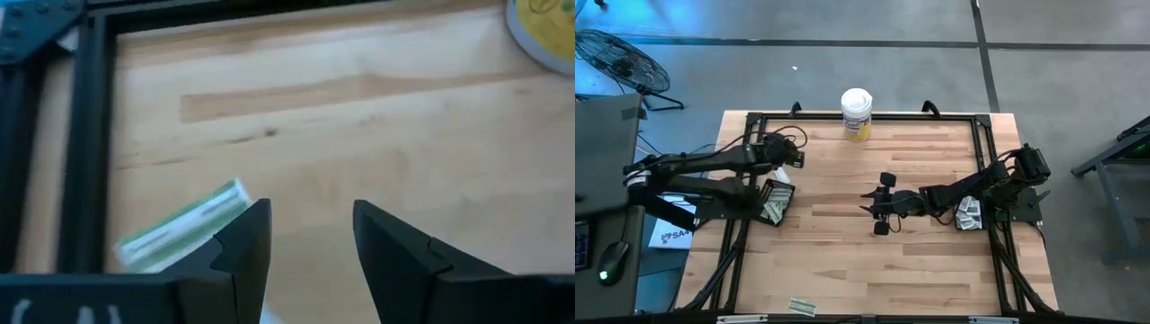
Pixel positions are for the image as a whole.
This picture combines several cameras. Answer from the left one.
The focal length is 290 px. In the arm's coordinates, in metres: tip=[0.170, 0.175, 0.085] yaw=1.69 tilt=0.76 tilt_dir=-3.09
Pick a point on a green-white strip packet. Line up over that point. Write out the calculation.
Green-white strip packet: at (184, 232)
Where the gripper would land: (296, 248)
Error right in the image: about -0.078 m
Error up in the image: about 0.011 m
Image right, in the arm's axes = (cos(yaw), sin(yaw)) = (cos(1.69), sin(1.69)) = (-0.119, 0.993)
Image up, in the arm's axes = (-sin(yaw), cos(yaw)) = (-0.993, -0.119)
Move = error right * image right + error up * image up = -0.078 * (-0.119, 0.993) + 0.011 * (-0.993, -0.119) = (-0.002, -0.079) m
Goal = tip + move = (0.170, 0.175) + (-0.002, -0.079) = (0.168, 0.096) m
Distance to move = sqrt((-0.002)^2 + (-0.079)^2) = 0.079 m
Lined up to begin with (within 0.02 m)? 0.079 >= 0.02, so no
